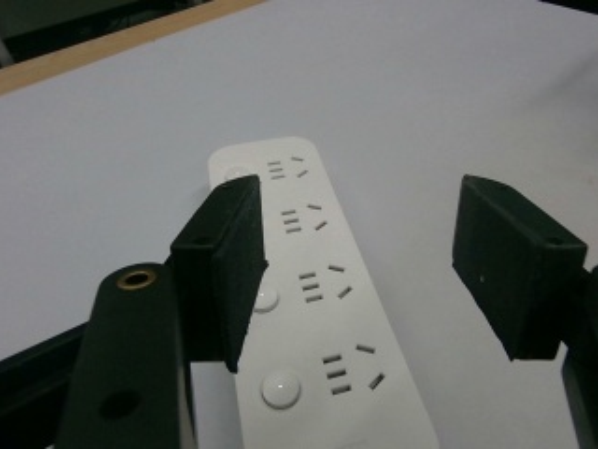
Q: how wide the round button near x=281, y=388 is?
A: About 1.5 cm
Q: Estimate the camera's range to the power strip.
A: About 16.0 cm
